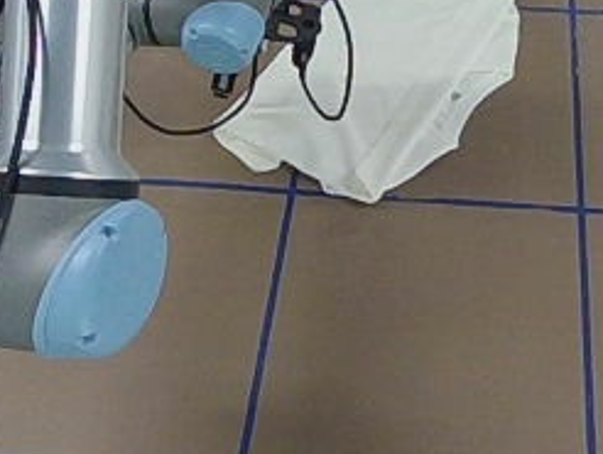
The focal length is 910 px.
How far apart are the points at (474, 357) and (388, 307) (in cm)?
12.5
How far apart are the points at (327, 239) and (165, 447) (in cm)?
33.5
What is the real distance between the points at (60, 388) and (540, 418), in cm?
57.2
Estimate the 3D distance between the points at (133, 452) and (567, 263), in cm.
58.2
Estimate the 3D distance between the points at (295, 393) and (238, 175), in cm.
34.2
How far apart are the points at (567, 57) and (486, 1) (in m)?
0.161
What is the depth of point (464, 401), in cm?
107.1
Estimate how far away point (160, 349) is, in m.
1.110
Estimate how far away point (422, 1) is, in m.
1.446
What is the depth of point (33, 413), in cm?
106.2
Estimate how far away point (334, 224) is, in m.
1.220
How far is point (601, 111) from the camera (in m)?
1.338
